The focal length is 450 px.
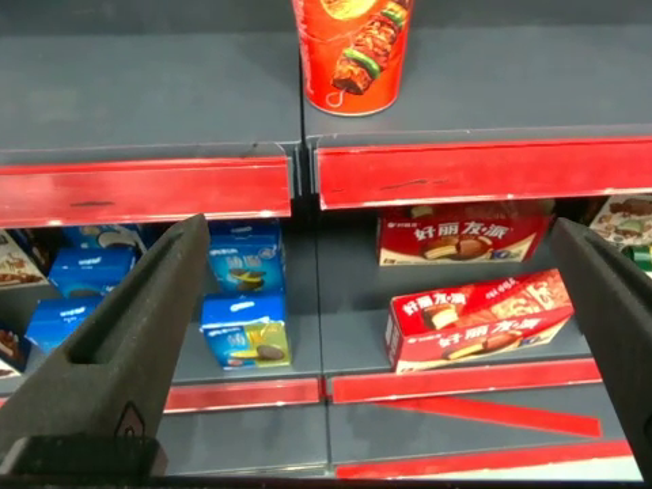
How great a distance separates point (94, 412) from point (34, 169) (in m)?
0.269

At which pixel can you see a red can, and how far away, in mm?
(352, 55), 262 mm

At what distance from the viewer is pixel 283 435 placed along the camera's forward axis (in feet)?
2.979

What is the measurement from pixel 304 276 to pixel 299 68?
443 mm

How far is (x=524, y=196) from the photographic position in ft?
0.988

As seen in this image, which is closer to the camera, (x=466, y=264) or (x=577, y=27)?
(x=577, y=27)

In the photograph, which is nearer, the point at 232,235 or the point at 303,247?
the point at 232,235

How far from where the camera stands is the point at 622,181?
298 millimetres

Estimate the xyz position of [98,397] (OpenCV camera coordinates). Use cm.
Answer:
(-3.6, 2.4, 7.2)

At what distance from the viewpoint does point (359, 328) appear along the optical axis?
67.4cm

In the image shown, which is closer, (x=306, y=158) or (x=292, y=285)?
(x=306, y=158)

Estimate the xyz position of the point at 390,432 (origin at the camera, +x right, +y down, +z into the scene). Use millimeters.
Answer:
(130, 376, 879)

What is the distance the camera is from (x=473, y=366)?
63.0cm

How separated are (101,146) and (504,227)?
1.850 feet

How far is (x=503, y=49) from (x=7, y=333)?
2.236 ft

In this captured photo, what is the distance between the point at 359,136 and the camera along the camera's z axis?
287 millimetres

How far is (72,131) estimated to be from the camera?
0.297 m

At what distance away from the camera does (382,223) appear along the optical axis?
0.653m
